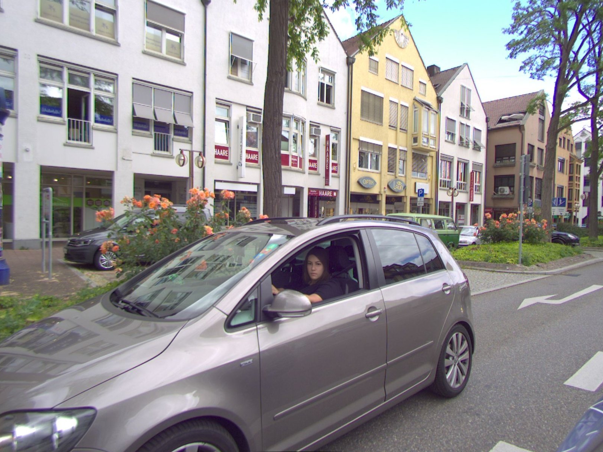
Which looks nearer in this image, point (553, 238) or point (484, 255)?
point (484, 255)

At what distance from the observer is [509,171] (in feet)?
132

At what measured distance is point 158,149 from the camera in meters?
16.7

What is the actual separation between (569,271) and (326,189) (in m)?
13.8

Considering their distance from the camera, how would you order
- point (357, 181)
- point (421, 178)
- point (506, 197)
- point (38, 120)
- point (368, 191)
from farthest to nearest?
point (506, 197)
point (421, 178)
point (368, 191)
point (357, 181)
point (38, 120)

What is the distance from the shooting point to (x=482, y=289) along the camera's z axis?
8.66m

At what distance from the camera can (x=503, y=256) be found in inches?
511

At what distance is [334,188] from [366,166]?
3057mm

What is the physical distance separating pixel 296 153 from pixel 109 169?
9.88 metres

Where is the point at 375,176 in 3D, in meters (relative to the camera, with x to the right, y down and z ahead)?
(5.29, -3.45, 26.80)

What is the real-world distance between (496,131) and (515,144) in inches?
95.7

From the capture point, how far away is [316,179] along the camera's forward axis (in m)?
22.9

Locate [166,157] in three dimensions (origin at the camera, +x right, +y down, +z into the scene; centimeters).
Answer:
(-611, -298, 1679)

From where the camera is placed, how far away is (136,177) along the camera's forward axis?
60.4 feet

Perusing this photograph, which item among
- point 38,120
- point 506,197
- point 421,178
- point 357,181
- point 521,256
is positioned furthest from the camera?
point 506,197

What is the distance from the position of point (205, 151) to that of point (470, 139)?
2805cm

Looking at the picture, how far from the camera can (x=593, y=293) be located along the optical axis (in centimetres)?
837

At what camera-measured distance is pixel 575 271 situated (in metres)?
12.6

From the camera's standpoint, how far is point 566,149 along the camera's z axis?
4811 centimetres

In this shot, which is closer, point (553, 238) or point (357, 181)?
point (553, 238)

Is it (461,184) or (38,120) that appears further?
(461,184)

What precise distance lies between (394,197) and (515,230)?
14952mm

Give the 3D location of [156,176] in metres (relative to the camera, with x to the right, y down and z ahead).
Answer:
(-6.92, -2.30, 17.79)
